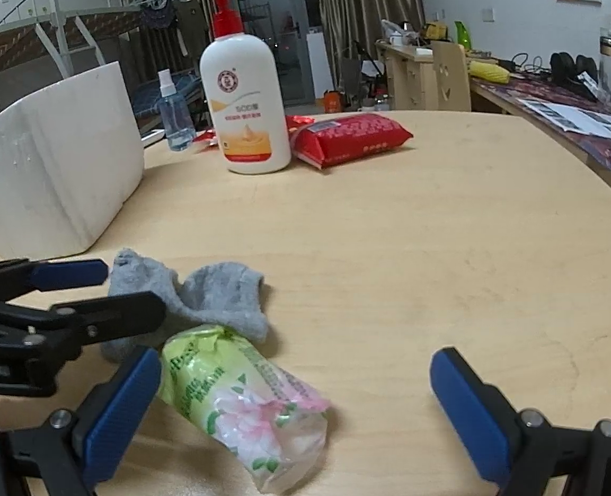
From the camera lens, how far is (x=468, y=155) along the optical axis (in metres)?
0.313

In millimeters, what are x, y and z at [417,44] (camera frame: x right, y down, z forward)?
(899, -1612, 2097)

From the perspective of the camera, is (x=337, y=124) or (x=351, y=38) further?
(x=351, y=38)

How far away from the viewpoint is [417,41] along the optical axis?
2089 mm

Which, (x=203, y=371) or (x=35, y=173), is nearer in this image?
(x=203, y=371)

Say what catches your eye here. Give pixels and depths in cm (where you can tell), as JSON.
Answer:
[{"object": "white foam box", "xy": [72, 170], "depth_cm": 23.4}, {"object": "red pump", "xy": [244, 107], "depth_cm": 28.0}, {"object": "small clear spray bottle", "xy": [175, 112]}, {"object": "red wipes pack", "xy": [353, 139], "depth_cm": 30.6}, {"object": "sock", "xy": [215, 298], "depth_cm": 17.2}]

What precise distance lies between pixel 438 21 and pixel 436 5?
0.539 feet

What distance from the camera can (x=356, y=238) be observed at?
0.723 ft

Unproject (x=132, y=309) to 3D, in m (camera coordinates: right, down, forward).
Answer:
(-0.073, 0.026, 0.121)

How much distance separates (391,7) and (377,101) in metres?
1.300

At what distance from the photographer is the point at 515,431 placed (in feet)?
0.194

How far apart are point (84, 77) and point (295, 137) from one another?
0.765ft

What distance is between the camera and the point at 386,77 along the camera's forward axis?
8.186 ft

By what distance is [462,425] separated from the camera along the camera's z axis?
0.261ft

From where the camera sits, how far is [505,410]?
6.8 centimetres

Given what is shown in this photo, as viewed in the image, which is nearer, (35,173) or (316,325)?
(316,325)

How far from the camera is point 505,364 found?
0.128 m

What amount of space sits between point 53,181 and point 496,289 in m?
0.340
